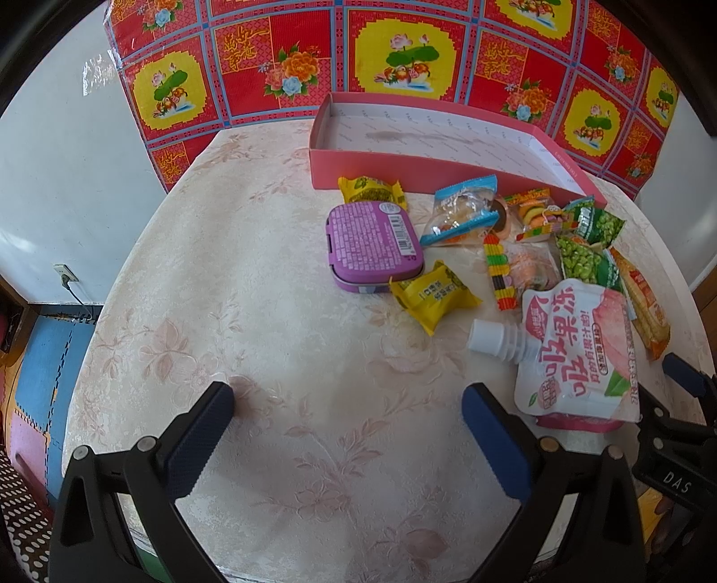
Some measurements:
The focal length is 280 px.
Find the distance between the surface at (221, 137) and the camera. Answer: Close to 25.4 cm.
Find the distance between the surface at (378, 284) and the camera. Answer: Close to 13.3 cm.
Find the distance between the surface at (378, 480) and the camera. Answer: Close to 9.3 cm.
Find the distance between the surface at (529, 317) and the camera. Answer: Close to 11.6 cm.
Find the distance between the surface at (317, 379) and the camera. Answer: Close to 11.7 cm.
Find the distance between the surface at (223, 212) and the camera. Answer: Close to 17.6 cm.
